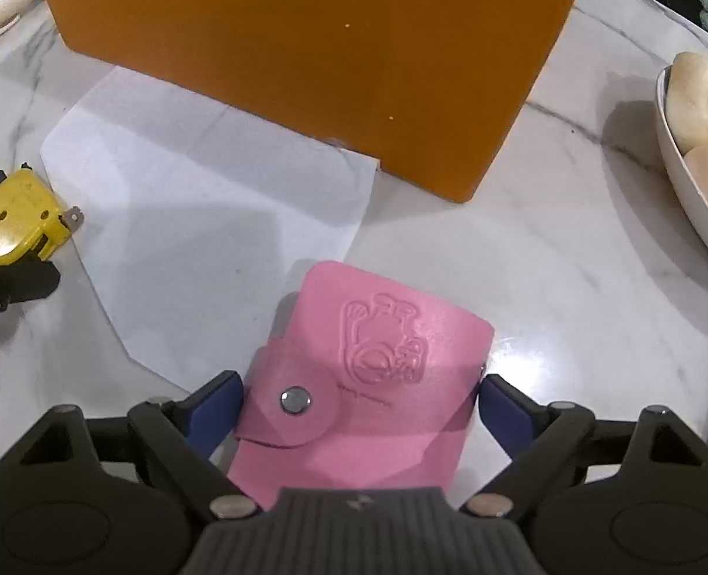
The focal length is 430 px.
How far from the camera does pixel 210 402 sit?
108 mm

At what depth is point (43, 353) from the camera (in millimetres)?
156

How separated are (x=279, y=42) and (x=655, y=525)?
18.7cm

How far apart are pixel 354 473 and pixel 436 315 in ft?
0.18

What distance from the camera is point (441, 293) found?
0.592 feet

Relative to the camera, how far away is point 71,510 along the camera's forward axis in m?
0.05

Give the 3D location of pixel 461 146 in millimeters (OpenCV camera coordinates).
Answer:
(42, -55, 163)

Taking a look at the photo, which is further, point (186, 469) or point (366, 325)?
point (366, 325)

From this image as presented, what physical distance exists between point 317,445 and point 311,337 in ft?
0.11

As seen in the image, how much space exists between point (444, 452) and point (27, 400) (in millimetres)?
172

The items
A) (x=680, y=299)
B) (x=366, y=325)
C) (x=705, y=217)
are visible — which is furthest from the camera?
(x=680, y=299)

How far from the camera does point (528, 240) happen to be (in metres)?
0.19

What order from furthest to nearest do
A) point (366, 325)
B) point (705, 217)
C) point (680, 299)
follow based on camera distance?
point (680, 299), point (705, 217), point (366, 325)

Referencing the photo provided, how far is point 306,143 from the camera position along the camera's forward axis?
20.1 cm

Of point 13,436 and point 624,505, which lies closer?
point 624,505

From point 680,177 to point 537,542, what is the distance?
0.22 m

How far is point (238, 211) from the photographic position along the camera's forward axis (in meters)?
0.19

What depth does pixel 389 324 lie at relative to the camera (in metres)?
0.14

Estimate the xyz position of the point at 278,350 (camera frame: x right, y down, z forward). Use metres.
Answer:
(-0.023, 0.019, 0.133)

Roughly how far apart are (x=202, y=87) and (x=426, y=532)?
223 millimetres

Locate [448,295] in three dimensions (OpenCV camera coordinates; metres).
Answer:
(0.039, 0.003, 0.180)

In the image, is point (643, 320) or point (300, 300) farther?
point (643, 320)

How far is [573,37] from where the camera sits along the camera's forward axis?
0.27 m
